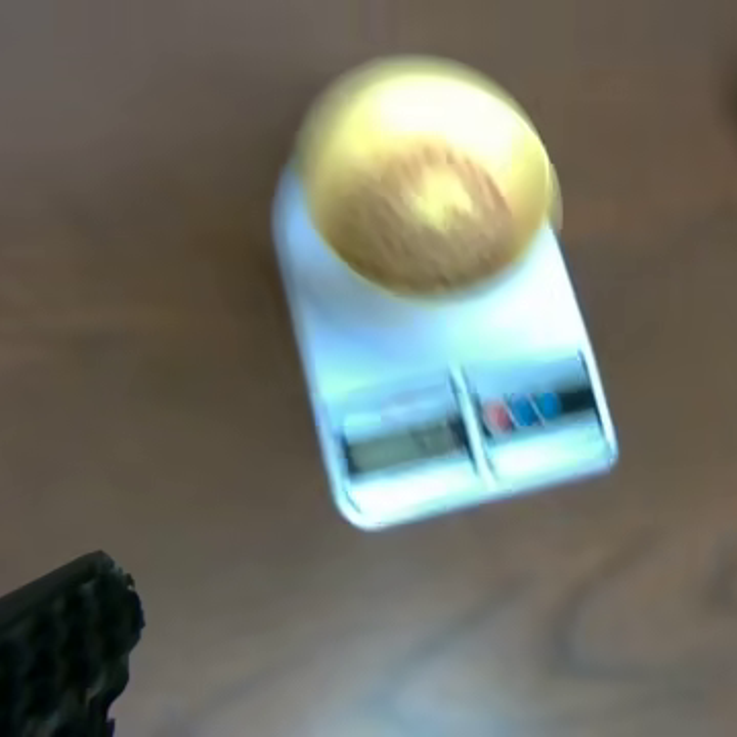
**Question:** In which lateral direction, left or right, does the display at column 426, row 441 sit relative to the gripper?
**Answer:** Left

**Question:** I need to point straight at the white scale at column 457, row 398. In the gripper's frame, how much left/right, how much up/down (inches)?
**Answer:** Right 0.1in, down 3.8in

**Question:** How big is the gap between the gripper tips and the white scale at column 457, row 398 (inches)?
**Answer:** 10.1in

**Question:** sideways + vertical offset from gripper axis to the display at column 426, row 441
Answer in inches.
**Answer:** Left 0.5in, down 4.4in

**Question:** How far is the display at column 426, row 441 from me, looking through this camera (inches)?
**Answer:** 13.6in

